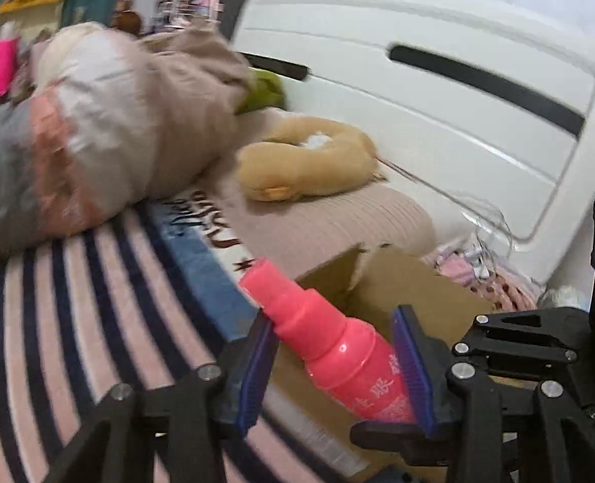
please estimate depth for the tan plush pillow near (307,162)
(in meters) 0.551m
distance camera the point at (76,198)
(in meters) 0.462m
What's the distance to the white headboard near (438,91) from the camera position, in meters? 0.629m
